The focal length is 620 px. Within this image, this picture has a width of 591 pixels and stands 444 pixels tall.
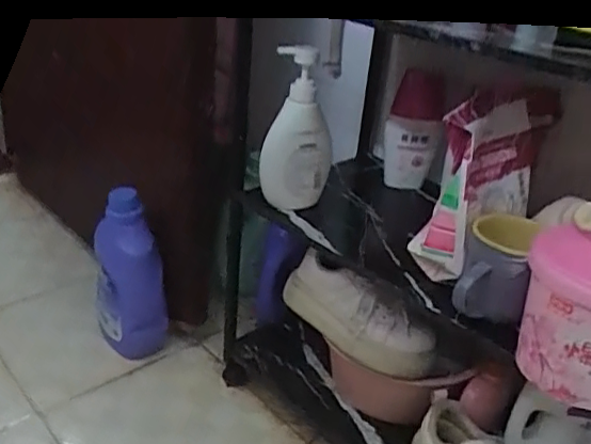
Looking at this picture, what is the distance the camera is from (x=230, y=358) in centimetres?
106.2

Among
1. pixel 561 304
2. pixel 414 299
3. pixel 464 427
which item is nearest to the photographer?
pixel 561 304

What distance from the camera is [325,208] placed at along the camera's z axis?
921 mm

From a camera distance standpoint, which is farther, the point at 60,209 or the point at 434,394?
the point at 60,209

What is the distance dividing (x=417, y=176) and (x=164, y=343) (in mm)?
522

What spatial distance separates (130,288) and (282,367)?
0.927 ft

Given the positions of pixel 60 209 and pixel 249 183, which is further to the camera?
pixel 60 209

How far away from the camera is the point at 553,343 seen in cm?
56.1

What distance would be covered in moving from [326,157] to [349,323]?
23.3cm

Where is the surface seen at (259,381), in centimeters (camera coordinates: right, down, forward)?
(-6.0, 26.6, 103.5)

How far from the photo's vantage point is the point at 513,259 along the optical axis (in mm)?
625

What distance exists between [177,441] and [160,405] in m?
0.07

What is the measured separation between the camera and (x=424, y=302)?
71.5 centimetres

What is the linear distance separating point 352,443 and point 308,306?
219mm

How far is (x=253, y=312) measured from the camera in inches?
47.12

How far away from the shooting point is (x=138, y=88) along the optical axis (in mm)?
1096

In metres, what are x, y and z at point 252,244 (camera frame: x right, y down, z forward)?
(-0.077, 0.041, 1.105)

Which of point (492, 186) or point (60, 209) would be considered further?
point (60, 209)

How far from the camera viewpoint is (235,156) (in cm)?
92.5

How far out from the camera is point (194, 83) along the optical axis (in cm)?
97.3

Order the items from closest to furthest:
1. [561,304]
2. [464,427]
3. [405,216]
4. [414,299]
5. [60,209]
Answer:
[561,304]
[414,299]
[464,427]
[405,216]
[60,209]

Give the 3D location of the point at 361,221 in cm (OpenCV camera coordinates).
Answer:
(9.1, -0.1, 86.1)

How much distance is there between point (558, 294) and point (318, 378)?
532 millimetres
